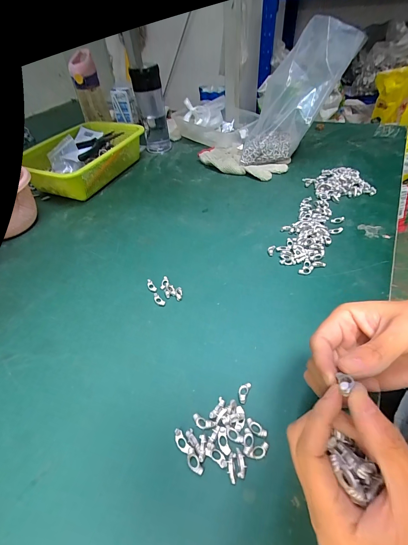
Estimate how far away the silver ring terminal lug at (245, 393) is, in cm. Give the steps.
Endpoints: (249, 382), (241, 404)
Physical size ≈ 2.3 cm
Size in the image = sqrt((249 - 241)^2 + (404 - 382)^2) = 23 px
Focal length ≈ 270 px
Distance from the camera = focal length * physical size / size in the image = 270 * 2.3 / 23 = 27.0 cm
